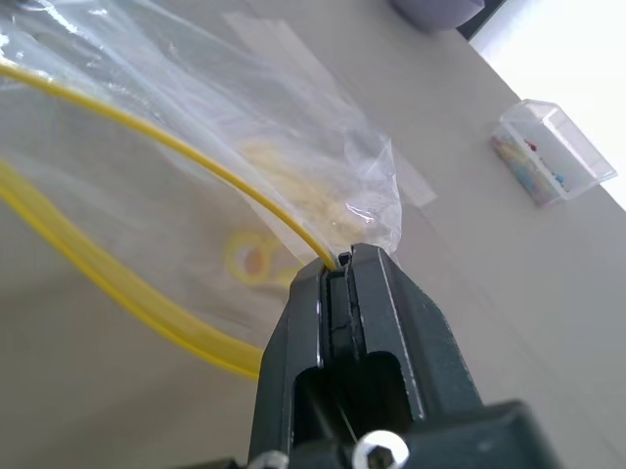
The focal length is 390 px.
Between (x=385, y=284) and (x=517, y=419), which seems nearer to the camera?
(x=517, y=419)

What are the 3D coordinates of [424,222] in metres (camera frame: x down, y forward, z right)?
(-0.009, 0.275, 0.083)

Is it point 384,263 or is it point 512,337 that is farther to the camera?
point 512,337

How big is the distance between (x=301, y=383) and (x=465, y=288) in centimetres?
22.8

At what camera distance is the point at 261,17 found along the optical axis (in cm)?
29.8

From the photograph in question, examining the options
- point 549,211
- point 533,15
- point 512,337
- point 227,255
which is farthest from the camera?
point 533,15

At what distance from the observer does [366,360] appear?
0.198ft

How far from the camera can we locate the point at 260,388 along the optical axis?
0.065 metres

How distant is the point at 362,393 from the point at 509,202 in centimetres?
37.0

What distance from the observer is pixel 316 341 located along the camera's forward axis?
0.066 metres

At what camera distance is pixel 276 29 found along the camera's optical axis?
301 mm

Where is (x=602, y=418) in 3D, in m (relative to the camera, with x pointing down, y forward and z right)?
(0.127, 0.261, 0.202)

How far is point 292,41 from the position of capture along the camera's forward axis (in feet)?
1.009

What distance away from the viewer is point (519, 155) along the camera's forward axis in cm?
39.4

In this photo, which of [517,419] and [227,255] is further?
[227,255]

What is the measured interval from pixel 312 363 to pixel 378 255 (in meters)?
0.027

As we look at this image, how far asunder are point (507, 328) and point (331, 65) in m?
0.245

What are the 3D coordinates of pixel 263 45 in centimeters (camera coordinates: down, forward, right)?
(-13.8, 28.0, -3.2)

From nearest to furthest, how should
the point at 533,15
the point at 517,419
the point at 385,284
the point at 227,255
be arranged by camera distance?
the point at 517,419
the point at 385,284
the point at 227,255
the point at 533,15

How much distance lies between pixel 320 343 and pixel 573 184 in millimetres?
402

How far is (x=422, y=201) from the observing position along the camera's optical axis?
0.288 m

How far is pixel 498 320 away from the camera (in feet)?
0.858

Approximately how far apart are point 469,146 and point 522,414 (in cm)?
39.6
